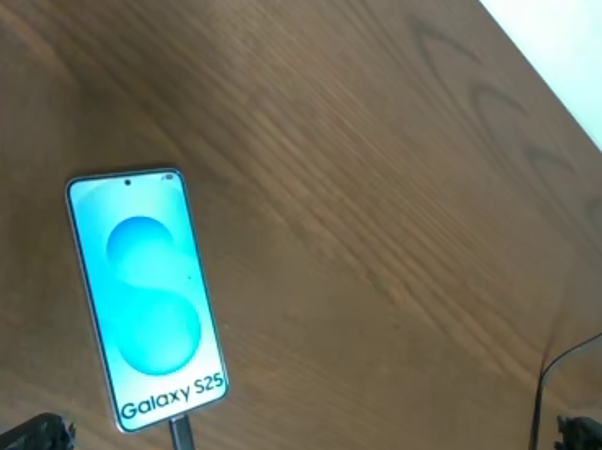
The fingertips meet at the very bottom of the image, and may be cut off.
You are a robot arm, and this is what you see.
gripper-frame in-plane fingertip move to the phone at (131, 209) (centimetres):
left by 10.4, down by 3.7
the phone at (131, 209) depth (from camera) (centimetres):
30.7
